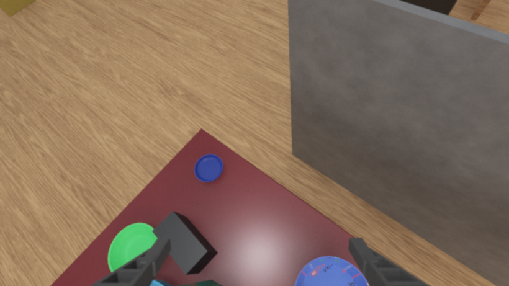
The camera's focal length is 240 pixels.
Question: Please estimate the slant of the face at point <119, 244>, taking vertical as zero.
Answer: about 36°

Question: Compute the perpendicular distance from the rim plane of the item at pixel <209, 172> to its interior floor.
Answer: about 10 mm

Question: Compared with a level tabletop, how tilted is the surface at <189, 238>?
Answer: about 0°

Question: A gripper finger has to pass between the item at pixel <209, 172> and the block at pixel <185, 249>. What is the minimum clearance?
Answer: about 68 mm

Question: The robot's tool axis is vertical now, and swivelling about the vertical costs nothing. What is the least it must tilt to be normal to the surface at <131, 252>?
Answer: about 1°

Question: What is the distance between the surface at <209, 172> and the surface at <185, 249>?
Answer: about 151 mm

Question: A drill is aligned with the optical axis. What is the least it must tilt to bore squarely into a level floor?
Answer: about 28°

